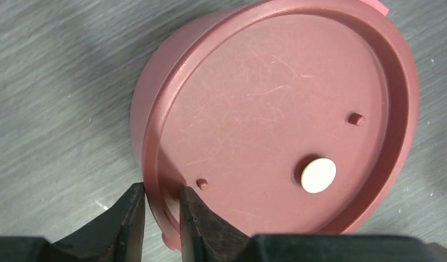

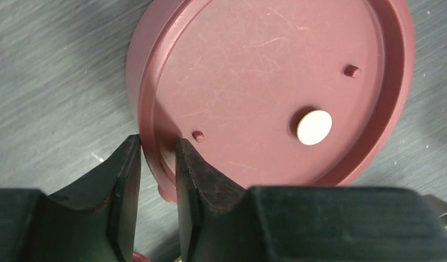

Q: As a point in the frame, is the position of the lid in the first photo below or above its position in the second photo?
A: below
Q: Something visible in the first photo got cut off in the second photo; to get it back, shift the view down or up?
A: up
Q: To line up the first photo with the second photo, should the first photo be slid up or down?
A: up
